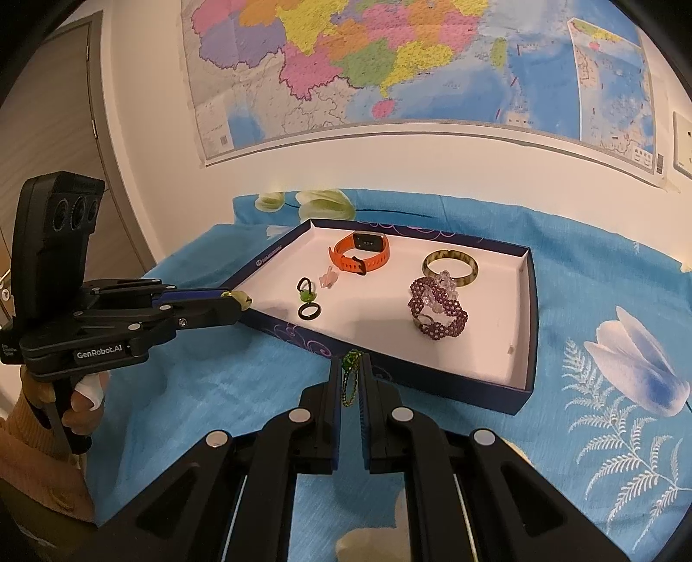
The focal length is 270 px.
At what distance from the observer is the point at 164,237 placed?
1.003 m

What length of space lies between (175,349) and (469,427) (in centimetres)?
28.7

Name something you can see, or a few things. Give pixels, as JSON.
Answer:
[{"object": "fine green-and-gold chain", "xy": [348, 381]}]

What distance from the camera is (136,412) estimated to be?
0.586 ft

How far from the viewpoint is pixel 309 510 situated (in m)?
0.119

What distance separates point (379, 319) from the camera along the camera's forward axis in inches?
9.31

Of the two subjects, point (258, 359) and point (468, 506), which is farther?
point (258, 359)

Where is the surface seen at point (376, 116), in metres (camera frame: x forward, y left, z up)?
(0.319, -0.041, 0.265)

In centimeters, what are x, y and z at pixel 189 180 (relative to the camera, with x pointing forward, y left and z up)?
(64.2, 47.9, 35.9)

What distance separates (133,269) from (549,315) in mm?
1508

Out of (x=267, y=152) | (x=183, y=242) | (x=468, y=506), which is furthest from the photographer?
(x=183, y=242)

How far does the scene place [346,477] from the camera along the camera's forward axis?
0.440 feet

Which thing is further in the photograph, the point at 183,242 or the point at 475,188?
the point at 183,242

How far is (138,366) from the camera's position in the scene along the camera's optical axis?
227 mm

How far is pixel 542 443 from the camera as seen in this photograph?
119mm

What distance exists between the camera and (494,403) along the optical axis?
0.143 m

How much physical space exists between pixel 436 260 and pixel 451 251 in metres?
0.021

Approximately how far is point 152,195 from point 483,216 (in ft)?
3.943
